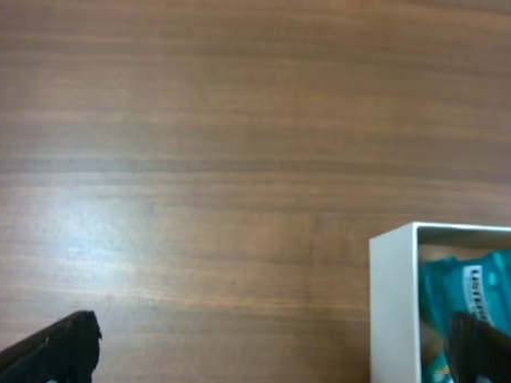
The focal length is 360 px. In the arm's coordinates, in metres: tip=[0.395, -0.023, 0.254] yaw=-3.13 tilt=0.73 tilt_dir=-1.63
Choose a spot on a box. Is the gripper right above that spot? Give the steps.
Box: pixel (405, 241)
Spot straight below the gripper: (255, 309)
Gap right in the picture ≈ 0.116 m
Gap up in the picture ≈ 0.054 m
Picture right, in the arm's axes = (cos(yaw), sin(yaw)) = (cos(-3.13), sin(-3.13)) = (-1.000, -0.012)
Picture up, in the arm's axes = (-sin(yaw), cos(yaw)) = (0.012, -1.000)
Move = gap right × picture right + gap up × picture up = 0.116 × (-1.000, -0.012) + 0.054 × (0.012, -1.000) = (-0.115, -0.055) m
Goal = tip + move = (0.395, -0.023) + (-0.115, -0.055) = (0.280, -0.078) m
Distance to move = √((-0.115)² + (-0.055)²) = 0.127 m
Lined up (within 0.02 m)? 0.127 ≥ 0.02, so no
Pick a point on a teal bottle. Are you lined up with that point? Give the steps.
Teal bottle: pixel (485, 285)
Spot straight below the gripper: (255, 309)
Gap right in the picture ≈ 0.162 m
Gap up in the picture ≈ 0.019 m
Picture right, in the arm's axes = (cos(yaw), sin(yaw)) = (cos(-3.13), sin(-3.13)) = (-1.000, -0.012)
Picture up, in the arm's axes = (-sin(yaw), cos(yaw)) = (0.012, -1.000)
Move = gap right × picture right + gap up × picture up = 0.162 × (-1.000, -0.012) + 0.019 × (0.012, -1.000) = (-0.162, -0.021) m
Goal = tip + move = (0.395, -0.023) + (-0.162, -0.021) = (0.233, -0.044) m
Distance to move = √((-0.162)² + (-0.021)²) = 0.163 m
Lined up (within 0.02 m)? 0.163 ≥ 0.02, so no
